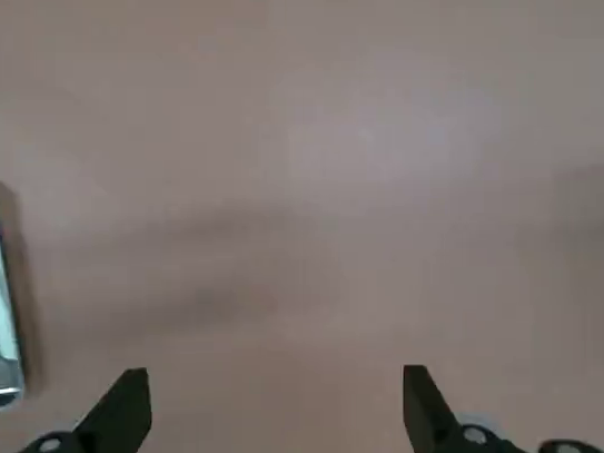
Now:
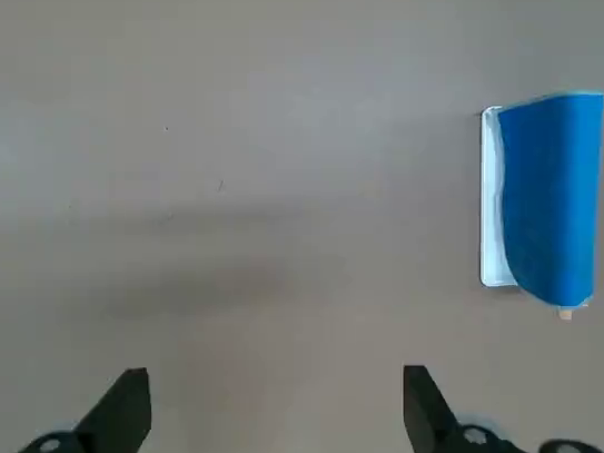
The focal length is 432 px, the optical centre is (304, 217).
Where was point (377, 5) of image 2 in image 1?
[523, 45]
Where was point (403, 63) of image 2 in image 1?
[554, 107]
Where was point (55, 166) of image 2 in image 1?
[177, 241]
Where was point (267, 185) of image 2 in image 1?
[410, 248]
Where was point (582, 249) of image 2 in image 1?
out of view
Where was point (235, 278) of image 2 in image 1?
[377, 353]
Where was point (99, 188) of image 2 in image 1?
[226, 263]
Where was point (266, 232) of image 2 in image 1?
[411, 299]
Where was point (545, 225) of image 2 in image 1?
out of view
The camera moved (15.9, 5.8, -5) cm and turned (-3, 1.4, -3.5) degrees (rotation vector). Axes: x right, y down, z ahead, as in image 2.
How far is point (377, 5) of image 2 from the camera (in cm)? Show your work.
Match in image 1: (523, 45)
Lens distortion: small
With the camera's turn undone = (523, 45) rotated by (3, -1.4, 3.5) degrees = (525, 34)
Parallax in x = 525 - 377 = 148 px
Pixels from centre = 525 - 304 = 221 px
Depth = (focal length * move right - pixels from centre * move ahead) / parallax = (432 * 15.9 - 221 * (-5)) / 148 = (6868.8 - (-1105)) / 148 = 7973.8 / 148 = 53.9 cm
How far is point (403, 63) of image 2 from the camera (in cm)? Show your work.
Match in image 1: (554, 107)
Lens distortion: small
With the camera's turn undone = (554, 107) rotated by (3, -1.4, 3.5) degrees = (550, 100)
Parallax in x = 550 - 403 = 147 px
Pixels from centre = 550 - 304 = 246 px
Depth = (focal length * move right - pixels from centre * move ahead) / parallax = (432 * 15.9 - 246 * (-5)) / 147 = (6868.8 - (-1230)) / 147 = 8098.8 / 147 = 55.1 cm
